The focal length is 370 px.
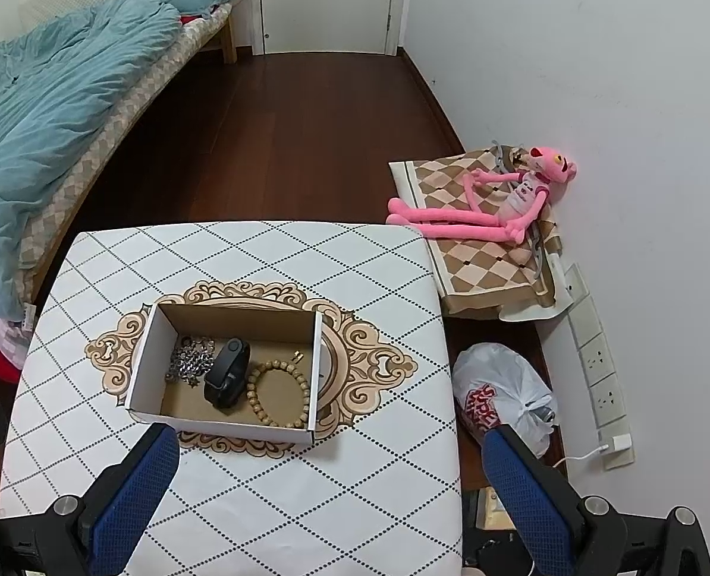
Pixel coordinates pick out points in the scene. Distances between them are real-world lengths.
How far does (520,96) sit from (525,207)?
15.25 inches

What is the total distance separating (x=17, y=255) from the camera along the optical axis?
438mm

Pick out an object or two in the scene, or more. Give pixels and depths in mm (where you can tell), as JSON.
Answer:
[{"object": "open cardboard box", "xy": [145, 355], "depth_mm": 317}, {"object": "wooden bead bracelet", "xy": [277, 394]}, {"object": "silver chain", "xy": [191, 360]}, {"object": "patterned table", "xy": [273, 513], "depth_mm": 302}, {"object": "black watch band", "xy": [227, 373]}, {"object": "pink plush toy", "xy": [499, 204]}]

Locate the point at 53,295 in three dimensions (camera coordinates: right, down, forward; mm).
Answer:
(-450, -1, 414)

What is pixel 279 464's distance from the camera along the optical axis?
1.088ft

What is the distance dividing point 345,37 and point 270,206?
1600mm

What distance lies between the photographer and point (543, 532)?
0.067 m

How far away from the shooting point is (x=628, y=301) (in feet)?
1.786

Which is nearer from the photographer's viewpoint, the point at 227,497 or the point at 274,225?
the point at 227,497

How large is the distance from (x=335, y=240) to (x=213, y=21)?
5.190 feet

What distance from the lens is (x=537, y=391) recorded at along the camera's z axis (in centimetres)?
67.9

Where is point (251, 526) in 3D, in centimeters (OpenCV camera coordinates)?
(-9.8, 23.1, 29.1)

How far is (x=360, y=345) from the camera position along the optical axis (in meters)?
0.416

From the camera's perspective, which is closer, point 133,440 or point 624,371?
point 133,440

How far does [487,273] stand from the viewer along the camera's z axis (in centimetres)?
78.2

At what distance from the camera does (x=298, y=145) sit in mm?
1382

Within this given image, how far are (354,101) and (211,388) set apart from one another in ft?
5.449

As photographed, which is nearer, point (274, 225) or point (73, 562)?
point (73, 562)
